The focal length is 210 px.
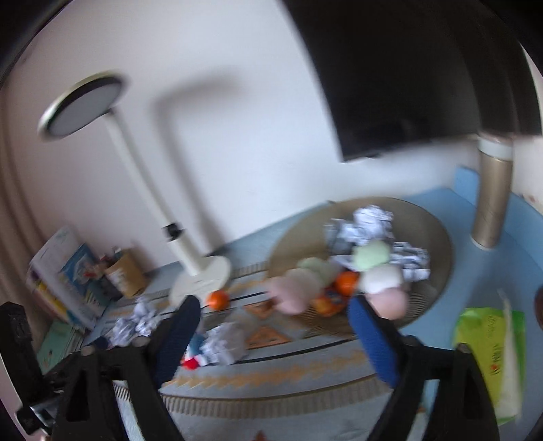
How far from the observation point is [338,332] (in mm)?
192

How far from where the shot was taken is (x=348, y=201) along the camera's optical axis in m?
0.37

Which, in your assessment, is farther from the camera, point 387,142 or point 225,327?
point 387,142

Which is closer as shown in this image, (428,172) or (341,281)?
(341,281)

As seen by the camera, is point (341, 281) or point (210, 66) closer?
point (341, 281)

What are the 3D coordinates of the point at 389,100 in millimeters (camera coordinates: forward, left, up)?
(257, -186, 197)

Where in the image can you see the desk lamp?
(200,275)

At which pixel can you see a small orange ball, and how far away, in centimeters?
[219,299], 33.6 centimeters

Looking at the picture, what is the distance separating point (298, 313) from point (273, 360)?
0.301 ft

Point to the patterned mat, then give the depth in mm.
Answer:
(305, 374), 205 mm

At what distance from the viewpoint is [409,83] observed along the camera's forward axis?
236 mm

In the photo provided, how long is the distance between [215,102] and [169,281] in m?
0.45

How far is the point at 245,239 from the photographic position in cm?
50.0

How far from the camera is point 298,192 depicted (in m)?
0.45

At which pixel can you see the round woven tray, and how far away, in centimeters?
[438, 244], 21.4 centimeters

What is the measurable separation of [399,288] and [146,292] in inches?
23.17

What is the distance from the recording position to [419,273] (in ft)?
0.69

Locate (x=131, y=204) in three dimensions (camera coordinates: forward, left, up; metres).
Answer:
(0.455, 0.361, 0.049)

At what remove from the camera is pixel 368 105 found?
0.27 metres

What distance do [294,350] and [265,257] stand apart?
22.9cm

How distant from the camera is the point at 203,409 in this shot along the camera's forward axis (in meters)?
0.19
